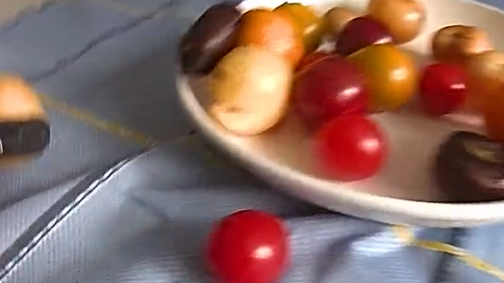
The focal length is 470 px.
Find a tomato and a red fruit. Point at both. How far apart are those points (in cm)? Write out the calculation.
Tomato: at (247, 245), depth ≈ 16.5 cm
Red fruit: at (442, 83), depth ≈ 24.0 cm
Offset across the image ≈ 12.6 cm
Depth offset = 24.0 − 16.5 = 7.5 cm
Distance = √(offset across the image² + depth offset²) = √(12.6² + 7.5²) = 14.7 cm
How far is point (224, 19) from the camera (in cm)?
22.3
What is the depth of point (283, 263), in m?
0.17
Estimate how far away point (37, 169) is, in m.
0.24
